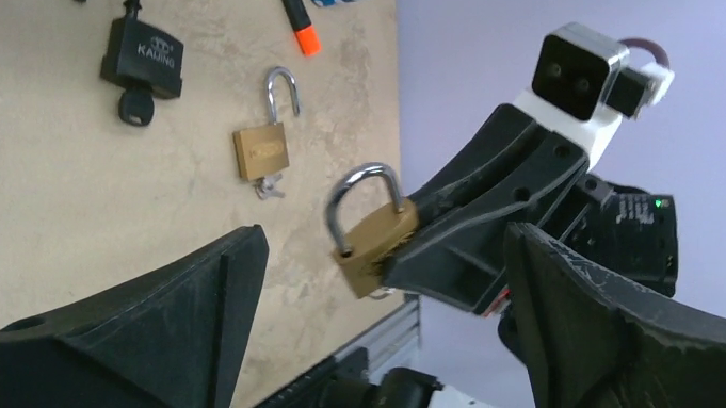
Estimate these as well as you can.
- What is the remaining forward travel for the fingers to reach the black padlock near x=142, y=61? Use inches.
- 7.9 inches ahead.
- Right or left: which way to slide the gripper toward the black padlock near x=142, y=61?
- left
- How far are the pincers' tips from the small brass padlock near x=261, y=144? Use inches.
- Close to 13.9 inches.
